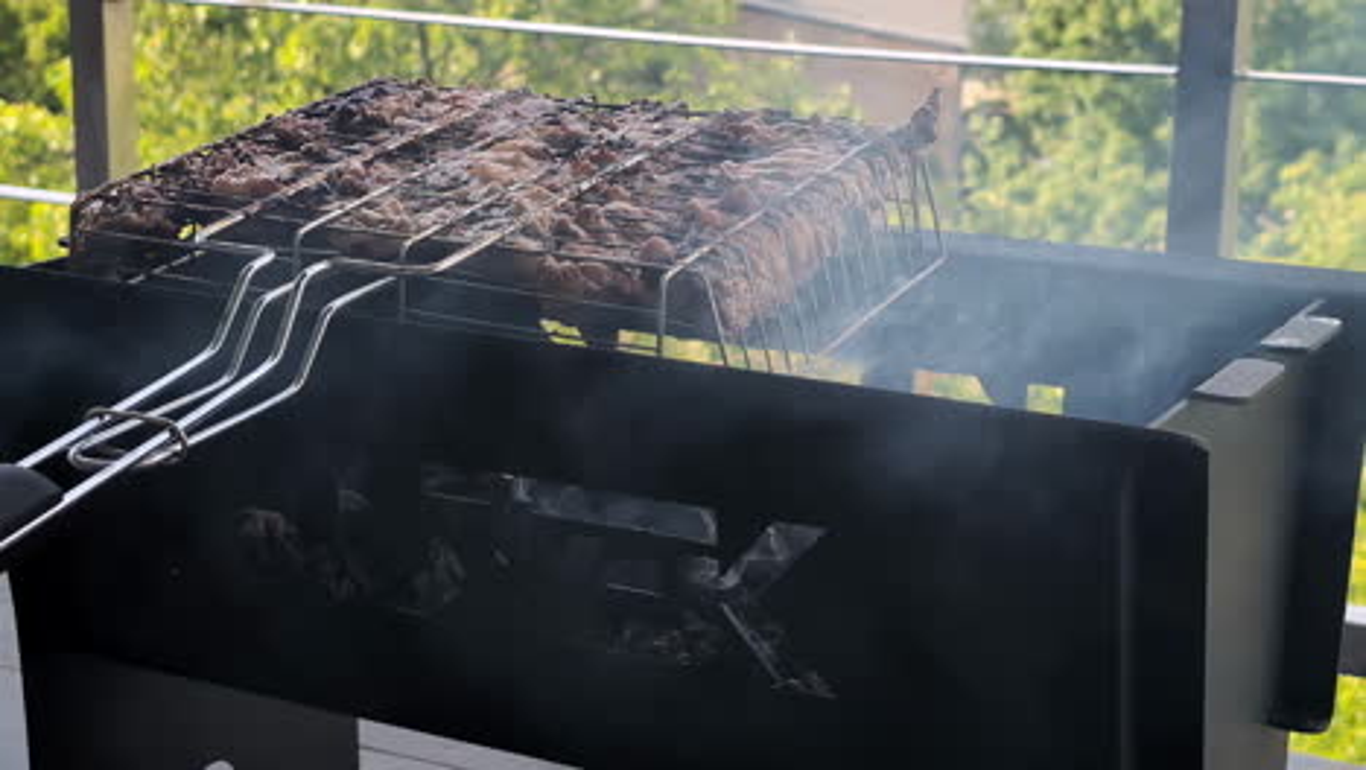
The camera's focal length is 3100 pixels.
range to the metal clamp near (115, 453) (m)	1.30
